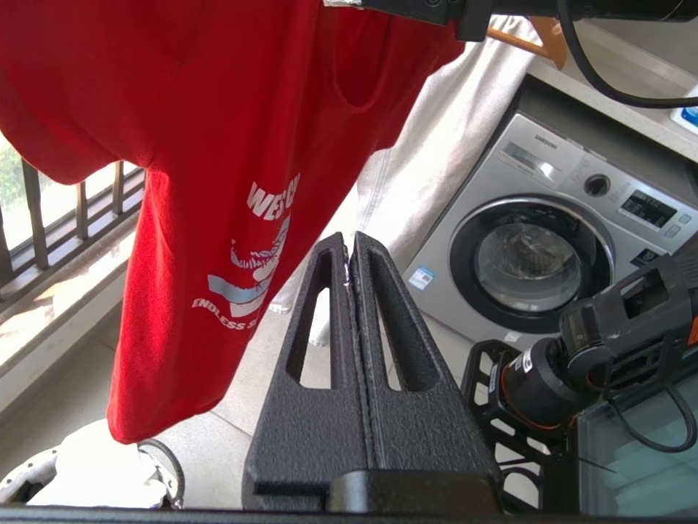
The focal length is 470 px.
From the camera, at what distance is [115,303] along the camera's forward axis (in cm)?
125.0

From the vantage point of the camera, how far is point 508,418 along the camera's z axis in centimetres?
55.5

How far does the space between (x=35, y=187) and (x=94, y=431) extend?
500 mm

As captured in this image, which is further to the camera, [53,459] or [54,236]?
[54,236]

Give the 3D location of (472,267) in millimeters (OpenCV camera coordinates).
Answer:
(390, 16, 1550)

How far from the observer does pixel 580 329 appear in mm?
497

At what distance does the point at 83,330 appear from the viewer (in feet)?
3.847

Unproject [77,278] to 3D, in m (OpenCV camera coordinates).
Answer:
(-0.669, 0.039, 1.092)

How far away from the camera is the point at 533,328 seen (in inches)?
61.74

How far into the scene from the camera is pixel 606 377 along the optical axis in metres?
0.487

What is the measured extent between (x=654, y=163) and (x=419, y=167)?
36.48 inches

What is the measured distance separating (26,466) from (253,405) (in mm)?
625

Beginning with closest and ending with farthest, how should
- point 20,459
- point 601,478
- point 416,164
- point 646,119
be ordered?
point 416,164
point 20,459
point 646,119
point 601,478

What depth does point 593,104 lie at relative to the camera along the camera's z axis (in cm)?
129.8

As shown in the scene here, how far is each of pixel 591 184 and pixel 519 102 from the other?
290 mm

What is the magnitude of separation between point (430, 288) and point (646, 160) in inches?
28.56

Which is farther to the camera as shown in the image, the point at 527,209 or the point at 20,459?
the point at 527,209

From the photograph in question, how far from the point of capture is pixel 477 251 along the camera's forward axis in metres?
1.522

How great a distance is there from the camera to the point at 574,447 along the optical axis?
1.868ft

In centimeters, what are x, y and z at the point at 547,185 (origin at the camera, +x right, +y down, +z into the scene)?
(54.2, -21.0, 134.6)

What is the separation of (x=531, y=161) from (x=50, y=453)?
51.83 inches

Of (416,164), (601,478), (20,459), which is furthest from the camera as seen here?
(601,478)

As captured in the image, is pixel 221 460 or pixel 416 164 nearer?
pixel 416 164
